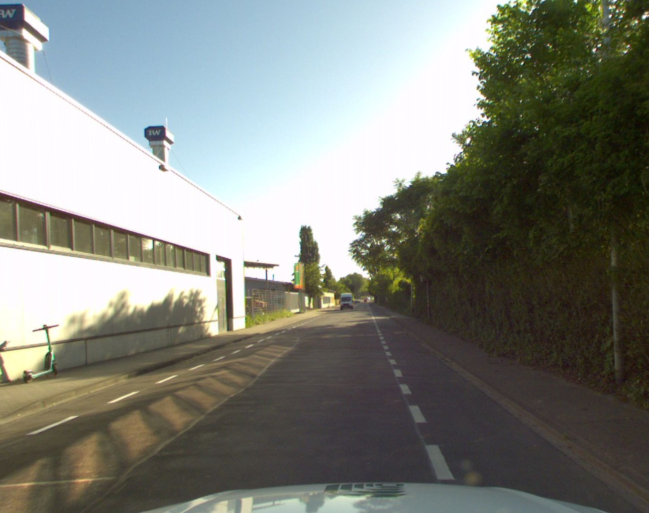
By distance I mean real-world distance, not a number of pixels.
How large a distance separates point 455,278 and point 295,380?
10647 mm

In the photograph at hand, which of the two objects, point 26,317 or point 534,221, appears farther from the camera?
point 26,317

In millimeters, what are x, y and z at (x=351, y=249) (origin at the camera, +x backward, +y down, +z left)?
(-35586, -387, -2098)

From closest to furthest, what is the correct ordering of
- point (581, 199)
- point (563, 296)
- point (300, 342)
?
point (581, 199) < point (563, 296) < point (300, 342)

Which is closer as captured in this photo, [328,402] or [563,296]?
[328,402]

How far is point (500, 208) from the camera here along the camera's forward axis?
29.8ft

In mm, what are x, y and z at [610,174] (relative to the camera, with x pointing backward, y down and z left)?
(-5941, -1004, -3578)

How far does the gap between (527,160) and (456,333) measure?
11871 mm

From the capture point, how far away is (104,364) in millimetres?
13680

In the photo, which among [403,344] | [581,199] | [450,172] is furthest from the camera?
[403,344]

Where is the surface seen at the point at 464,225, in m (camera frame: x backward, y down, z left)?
(-11.58, -0.71, -3.39)

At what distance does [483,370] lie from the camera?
9599mm

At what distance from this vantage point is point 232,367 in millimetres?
11024

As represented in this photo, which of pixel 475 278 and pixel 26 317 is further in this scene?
pixel 475 278

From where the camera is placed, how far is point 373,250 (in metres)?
33.3

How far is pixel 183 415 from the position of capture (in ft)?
21.3

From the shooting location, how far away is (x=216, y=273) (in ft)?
88.7

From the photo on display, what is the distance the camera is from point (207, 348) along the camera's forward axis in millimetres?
18270

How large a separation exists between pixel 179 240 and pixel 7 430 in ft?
50.3

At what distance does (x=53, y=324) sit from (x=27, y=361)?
3.42ft

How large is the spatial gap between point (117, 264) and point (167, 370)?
548 centimetres

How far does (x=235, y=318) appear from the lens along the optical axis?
30.0m

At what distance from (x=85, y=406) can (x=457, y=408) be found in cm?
604
